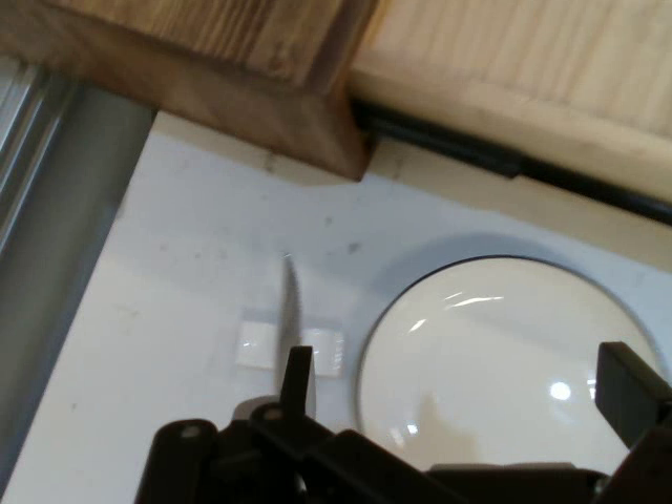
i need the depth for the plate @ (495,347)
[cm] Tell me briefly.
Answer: Depth: 40.9 cm.
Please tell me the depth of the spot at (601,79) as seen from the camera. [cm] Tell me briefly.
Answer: Looks like 42.7 cm.
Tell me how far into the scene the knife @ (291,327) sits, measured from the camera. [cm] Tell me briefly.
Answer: Depth: 43.9 cm.
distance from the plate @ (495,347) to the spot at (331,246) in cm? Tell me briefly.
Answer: 13.2 cm or so.
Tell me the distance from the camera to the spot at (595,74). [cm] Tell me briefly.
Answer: Somewhere near 42.8 cm.
